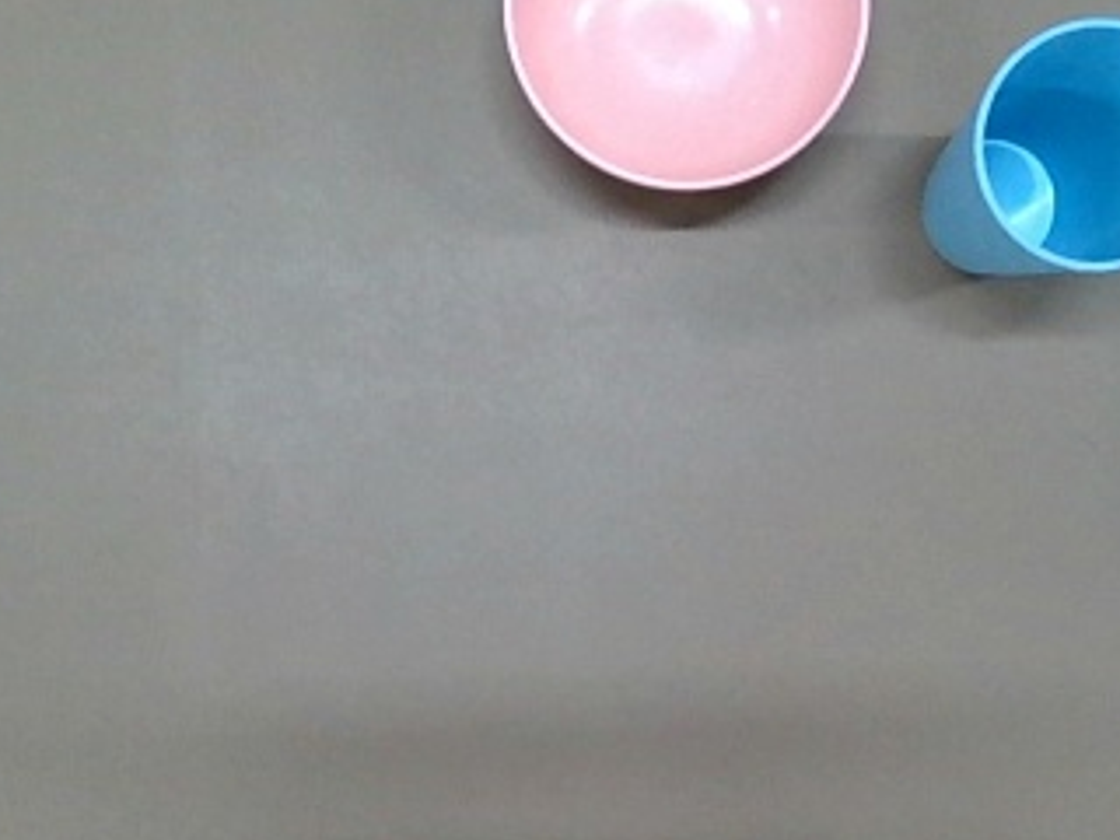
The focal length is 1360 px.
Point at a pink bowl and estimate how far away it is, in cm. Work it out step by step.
Position in the image: (687, 1)
Endpoints: (502, 5), (869, 5)
Size in pixels = 869 − 502 = 367 px
Real size ≈ 13.7 cm
Distance from the camera = focal length × real size / size in pixels = 1360 × 13.7 / 367 = 50.8 cm
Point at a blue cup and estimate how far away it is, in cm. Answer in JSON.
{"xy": [1083, 148], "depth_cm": 51.8}
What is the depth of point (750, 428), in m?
0.559
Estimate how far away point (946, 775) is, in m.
0.568
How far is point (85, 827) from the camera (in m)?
0.569
